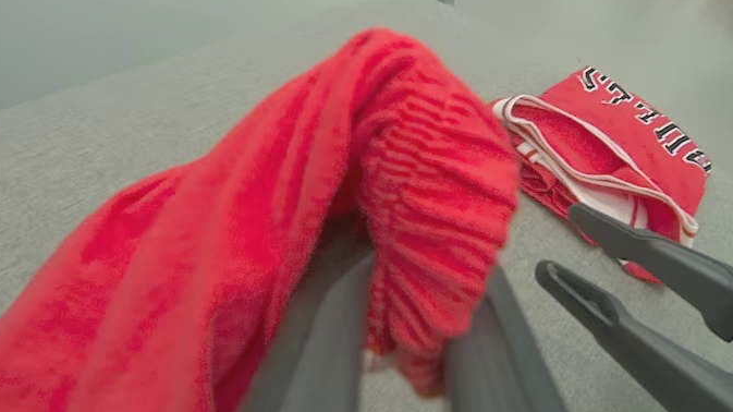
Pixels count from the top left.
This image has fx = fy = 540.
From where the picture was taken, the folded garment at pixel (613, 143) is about 38 cm away.
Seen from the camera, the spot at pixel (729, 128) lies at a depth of 158 cm.
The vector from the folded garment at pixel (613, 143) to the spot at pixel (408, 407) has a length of 24 cm.
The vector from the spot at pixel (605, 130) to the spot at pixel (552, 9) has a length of 164 cm.
